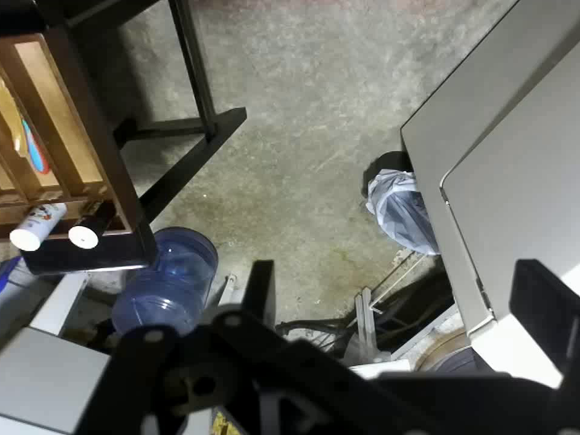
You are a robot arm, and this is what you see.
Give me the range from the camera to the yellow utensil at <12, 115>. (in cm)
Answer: 66 cm
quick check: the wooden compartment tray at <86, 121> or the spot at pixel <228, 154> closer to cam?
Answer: the wooden compartment tray at <86, 121>
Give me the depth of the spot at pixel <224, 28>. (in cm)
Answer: 125 cm
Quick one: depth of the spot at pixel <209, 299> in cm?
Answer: 172 cm
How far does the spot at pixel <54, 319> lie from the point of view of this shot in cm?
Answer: 127 cm
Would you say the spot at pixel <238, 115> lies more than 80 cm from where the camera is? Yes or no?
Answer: yes
